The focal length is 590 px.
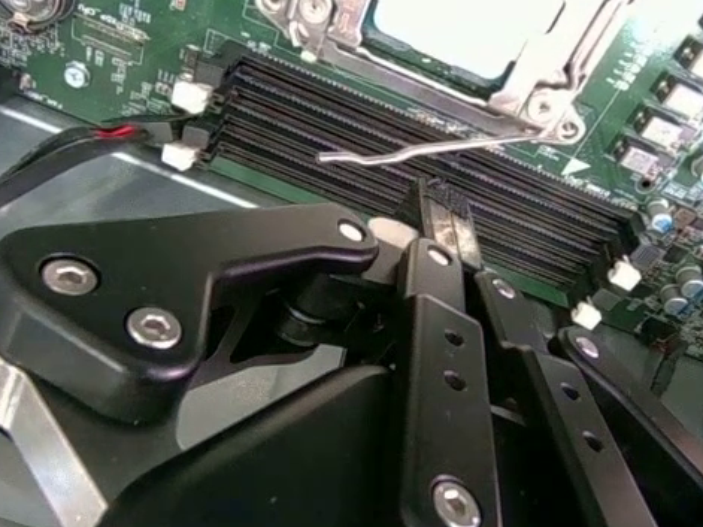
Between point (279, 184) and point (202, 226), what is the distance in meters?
0.11

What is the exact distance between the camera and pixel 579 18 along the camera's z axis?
14.9 centimetres

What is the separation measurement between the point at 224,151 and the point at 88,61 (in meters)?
0.05

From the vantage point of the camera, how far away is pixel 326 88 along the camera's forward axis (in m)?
0.17

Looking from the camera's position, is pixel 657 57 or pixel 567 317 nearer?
pixel 657 57

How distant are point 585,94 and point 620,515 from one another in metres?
0.13

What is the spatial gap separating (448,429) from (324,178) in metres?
0.13

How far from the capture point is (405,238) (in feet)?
0.44

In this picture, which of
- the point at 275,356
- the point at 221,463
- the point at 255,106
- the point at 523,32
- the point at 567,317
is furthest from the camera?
the point at 567,317

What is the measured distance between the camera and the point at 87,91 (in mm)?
193

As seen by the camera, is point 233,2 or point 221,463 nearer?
point 221,463

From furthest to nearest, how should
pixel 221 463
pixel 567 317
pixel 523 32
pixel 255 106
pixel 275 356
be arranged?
pixel 567 317 > pixel 255 106 > pixel 523 32 > pixel 275 356 > pixel 221 463

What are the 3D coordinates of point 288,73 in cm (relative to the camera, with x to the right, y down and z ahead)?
(-1.8, -5.5, 17.3)

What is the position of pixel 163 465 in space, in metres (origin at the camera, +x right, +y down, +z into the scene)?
(-0.020, 0.022, 0.065)

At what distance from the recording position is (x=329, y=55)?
0.557 ft

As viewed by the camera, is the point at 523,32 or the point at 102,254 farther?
the point at 523,32

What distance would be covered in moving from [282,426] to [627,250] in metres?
0.15

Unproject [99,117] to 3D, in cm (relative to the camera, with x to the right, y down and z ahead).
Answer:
(-8.3, -4.8, 19.8)

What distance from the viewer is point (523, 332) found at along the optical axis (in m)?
0.11

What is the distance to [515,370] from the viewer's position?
10.1 cm

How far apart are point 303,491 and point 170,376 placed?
0.80 inches

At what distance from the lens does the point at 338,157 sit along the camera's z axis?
188 millimetres

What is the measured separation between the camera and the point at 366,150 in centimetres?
18.5
